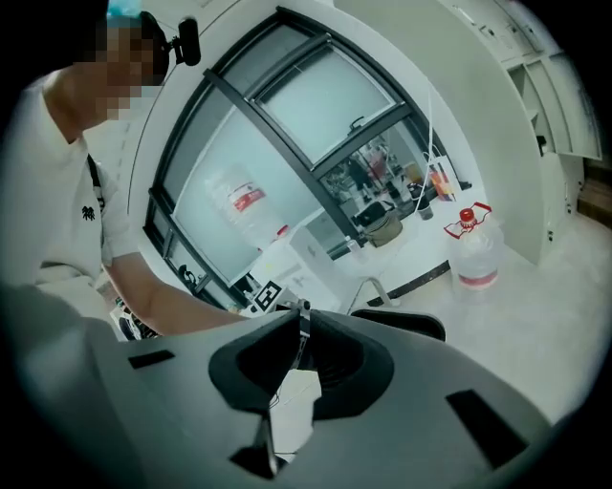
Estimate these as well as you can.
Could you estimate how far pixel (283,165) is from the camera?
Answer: 40.9 in
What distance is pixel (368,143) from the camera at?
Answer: 38.0 in
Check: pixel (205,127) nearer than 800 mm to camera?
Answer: no
